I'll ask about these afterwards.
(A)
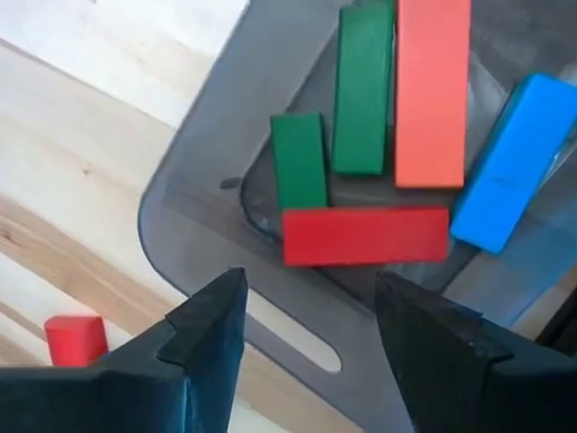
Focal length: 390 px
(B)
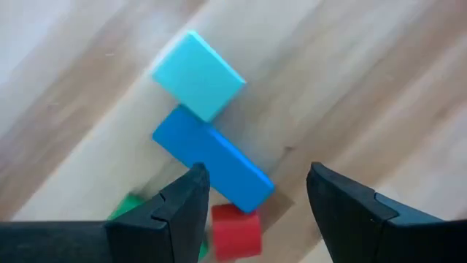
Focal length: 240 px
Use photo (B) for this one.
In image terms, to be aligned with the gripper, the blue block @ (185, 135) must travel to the right.
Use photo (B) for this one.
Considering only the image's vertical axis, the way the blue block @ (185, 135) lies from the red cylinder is up.
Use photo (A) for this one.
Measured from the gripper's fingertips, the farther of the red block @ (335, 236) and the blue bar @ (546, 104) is the blue bar.
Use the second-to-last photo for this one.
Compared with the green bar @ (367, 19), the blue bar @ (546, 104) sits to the right in the photo.
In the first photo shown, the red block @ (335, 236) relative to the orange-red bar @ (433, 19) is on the left.
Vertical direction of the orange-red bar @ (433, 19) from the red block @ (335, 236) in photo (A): up
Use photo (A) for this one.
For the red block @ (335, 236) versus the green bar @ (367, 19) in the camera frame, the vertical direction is down.
